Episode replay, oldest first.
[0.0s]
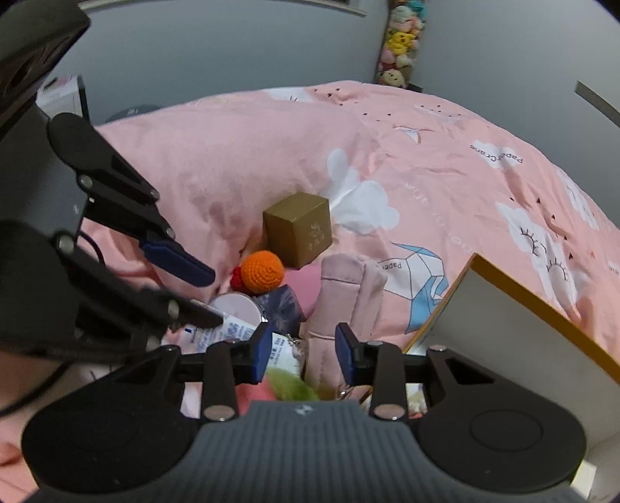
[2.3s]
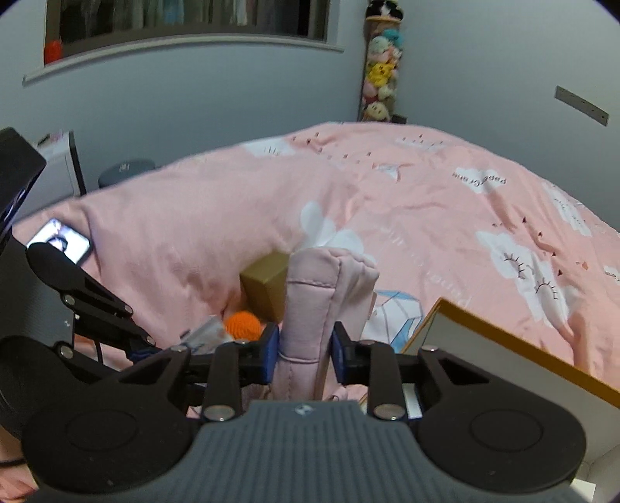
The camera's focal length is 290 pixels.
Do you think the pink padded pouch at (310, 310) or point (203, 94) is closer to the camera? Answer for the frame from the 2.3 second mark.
The pink padded pouch at (310, 310) is closer to the camera.
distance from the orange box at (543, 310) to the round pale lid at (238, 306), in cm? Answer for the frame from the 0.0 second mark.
It's about 27.8 centimetres.
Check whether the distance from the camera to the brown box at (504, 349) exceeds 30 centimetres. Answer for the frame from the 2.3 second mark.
no
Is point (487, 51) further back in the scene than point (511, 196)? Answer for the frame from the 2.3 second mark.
yes
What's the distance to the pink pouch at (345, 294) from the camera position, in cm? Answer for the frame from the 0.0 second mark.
About 19.8 centimetres from the camera.
